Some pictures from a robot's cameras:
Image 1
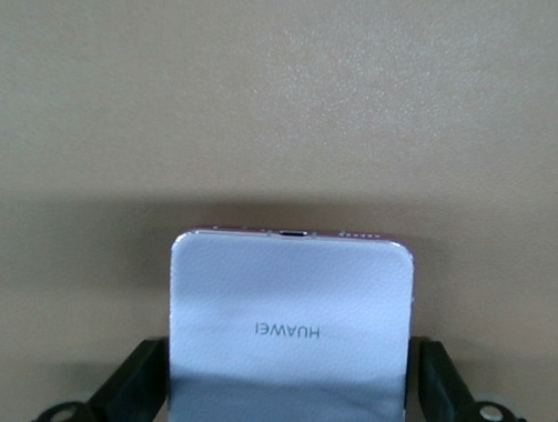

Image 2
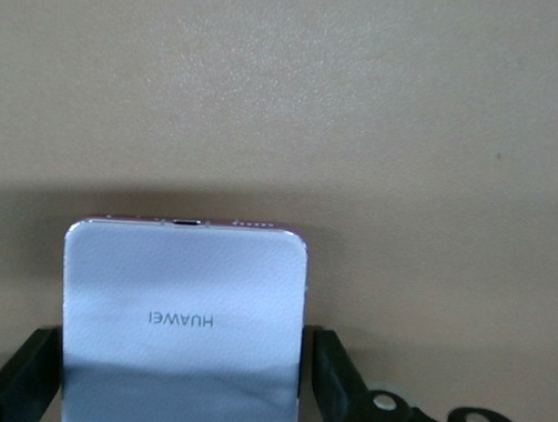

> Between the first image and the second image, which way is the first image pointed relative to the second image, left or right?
Left
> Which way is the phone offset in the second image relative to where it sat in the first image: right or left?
Left
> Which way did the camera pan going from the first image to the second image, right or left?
Right
